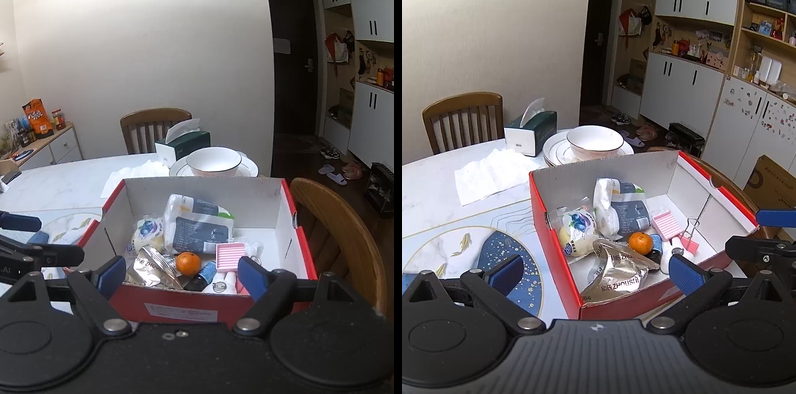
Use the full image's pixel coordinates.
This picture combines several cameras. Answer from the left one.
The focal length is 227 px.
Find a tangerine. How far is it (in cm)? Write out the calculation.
Pixel: (188, 263)
Edges: (175, 262), (201, 265)
Size in pixels = sqrt((201 - 175)**2 + (265 - 262)**2) = 26 px
Real size ~ 3.7 cm
Depth = focal length * real size / size in pixels = 227 * 3.7 / 26 = 32.3 cm
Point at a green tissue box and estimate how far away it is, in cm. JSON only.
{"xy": [183, 144], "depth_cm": 59.5}
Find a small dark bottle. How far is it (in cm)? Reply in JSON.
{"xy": [202, 274], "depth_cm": 30.9}
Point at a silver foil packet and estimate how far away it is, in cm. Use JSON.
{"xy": [151, 270], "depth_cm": 28.8}
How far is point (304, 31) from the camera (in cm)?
186.5
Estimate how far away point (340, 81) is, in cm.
184.7
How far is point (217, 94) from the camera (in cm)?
117.9
